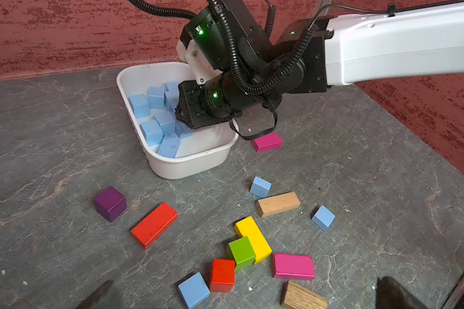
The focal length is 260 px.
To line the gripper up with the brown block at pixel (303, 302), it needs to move 74 mm right.
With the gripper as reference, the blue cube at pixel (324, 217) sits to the right.
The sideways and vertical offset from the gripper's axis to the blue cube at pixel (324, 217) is 130 mm right and 216 mm down.
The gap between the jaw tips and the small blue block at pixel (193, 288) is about 268 mm.
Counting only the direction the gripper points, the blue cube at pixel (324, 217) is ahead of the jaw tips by 279 mm.
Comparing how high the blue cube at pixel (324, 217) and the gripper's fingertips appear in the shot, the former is higher.
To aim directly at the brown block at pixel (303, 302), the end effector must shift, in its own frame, down.
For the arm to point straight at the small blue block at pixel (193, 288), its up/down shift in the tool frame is 209 mm down.
